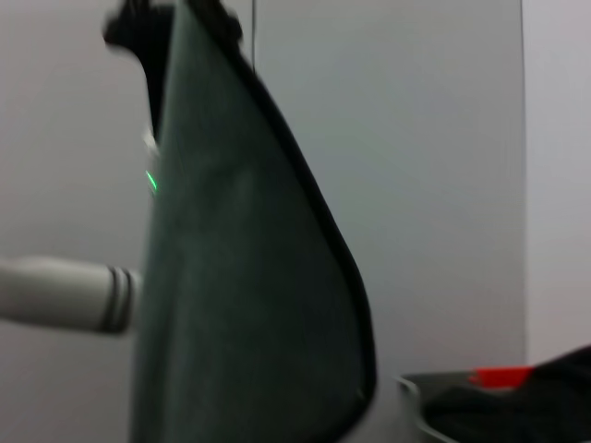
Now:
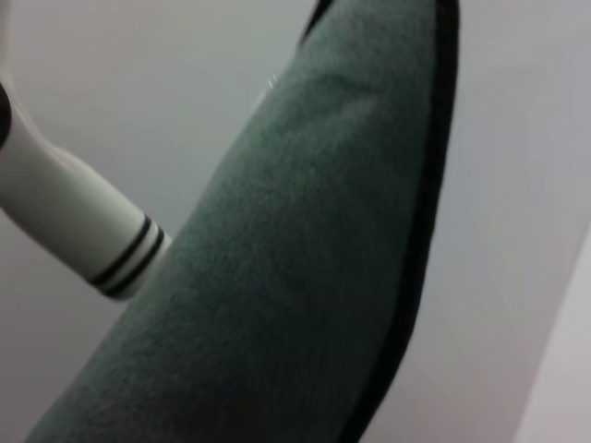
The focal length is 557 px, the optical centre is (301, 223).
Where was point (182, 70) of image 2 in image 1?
[125, 140]
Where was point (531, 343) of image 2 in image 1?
[514, 228]
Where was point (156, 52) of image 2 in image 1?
[98, 135]
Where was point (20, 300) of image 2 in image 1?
[87, 376]
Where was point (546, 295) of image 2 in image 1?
[510, 183]
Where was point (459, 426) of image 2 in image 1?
[479, 322]
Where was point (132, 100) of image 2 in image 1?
[98, 183]
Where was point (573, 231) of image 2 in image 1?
[513, 117]
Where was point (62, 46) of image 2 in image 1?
[24, 167]
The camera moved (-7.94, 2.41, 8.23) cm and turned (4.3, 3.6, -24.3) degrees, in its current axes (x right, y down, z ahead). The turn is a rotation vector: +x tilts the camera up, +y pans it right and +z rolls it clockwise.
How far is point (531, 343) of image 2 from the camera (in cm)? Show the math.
In image 1: (514, 228)
Lens distortion: small
Without the rotation = (514, 228) rotated by (-4.3, -3.6, 24.3) degrees = (448, 347)
Shift in x = 448 - 531 = -83 px
Pixels from centre = 448 - 301 = 147 px
Depth = (focal length * move right - pixels from centre * move ahead) / shift = (557 * (-7.94) - 147 * 8.23) / (-83) = (-4422.58 - 1209.81) / (-83) = -5632.39 / (-83) = 67.9 cm
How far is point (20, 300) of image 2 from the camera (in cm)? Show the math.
In image 1: (87, 376)
Lens distortion: small
Without the rotation = (87, 376) rotated by (-4.3, -3.6, 24.3) degrees = (-13, 311)
Shift in x = -13 - 20 = -33 px
Pixels from centre = -13 - 301 = -314 px
Depth = (focal length * move right - pixels from centre * move ahead) / shift = (557 * (-7.94) - (-314) * 8.23) / (-33) = (-4422.58 - (-2584.22)) / (-33) = -1838.36 / (-33) = 55.7 cm
